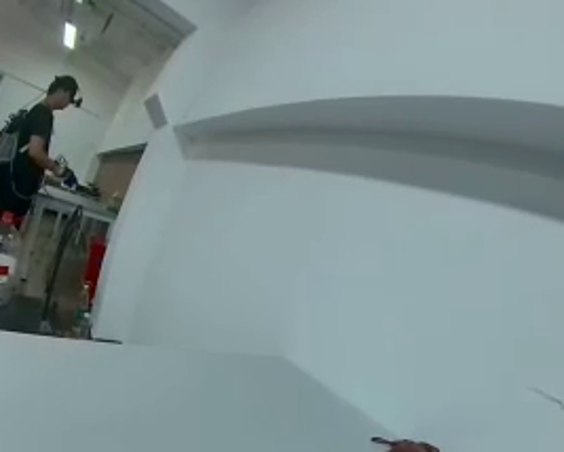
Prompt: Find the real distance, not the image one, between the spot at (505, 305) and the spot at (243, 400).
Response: 51.3cm

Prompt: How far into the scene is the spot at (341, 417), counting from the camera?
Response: 55.8cm

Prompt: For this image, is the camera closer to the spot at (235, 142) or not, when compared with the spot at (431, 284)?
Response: no

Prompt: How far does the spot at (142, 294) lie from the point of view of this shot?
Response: 193.4cm

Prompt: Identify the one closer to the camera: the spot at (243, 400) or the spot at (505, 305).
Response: the spot at (505, 305)

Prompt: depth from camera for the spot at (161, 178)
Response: 196.7cm

